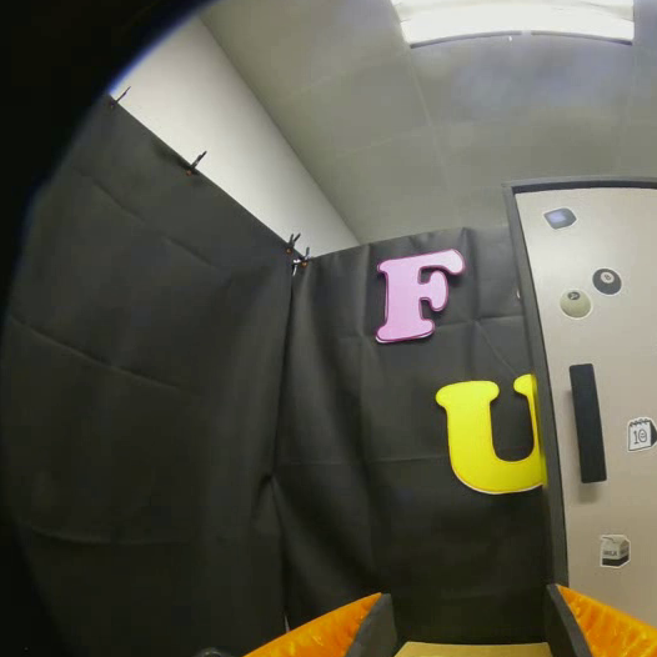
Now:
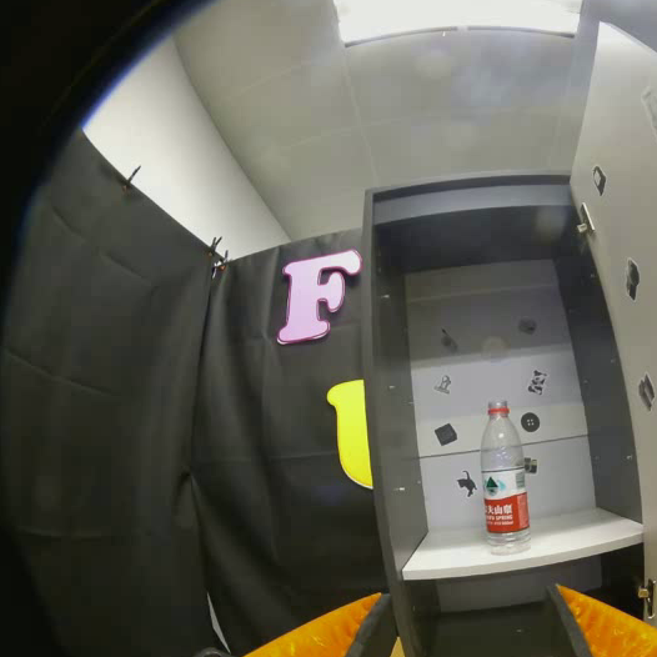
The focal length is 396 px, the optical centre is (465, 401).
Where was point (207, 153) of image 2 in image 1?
[272, 153]
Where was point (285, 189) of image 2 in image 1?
[355, 192]
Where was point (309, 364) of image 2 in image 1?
[413, 363]
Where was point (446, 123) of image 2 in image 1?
[515, 129]
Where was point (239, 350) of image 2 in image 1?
[331, 348]
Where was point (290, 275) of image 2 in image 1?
[386, 273]
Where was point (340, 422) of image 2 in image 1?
[451, 425]
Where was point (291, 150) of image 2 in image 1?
[358, 153]
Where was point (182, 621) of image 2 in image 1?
[251, 632]
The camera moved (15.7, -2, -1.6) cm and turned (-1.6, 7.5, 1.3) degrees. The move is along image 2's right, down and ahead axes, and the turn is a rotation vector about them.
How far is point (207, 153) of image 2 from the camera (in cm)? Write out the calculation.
In image 1: (272, 153)
Lens distortion: too large to triangulate
Depth by eye ~ 182.5 cm
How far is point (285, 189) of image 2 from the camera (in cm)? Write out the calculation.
In image 1: (355, 192)
Lens distortion: too large to triangulate
Depth by eye ~ 268.7 cm
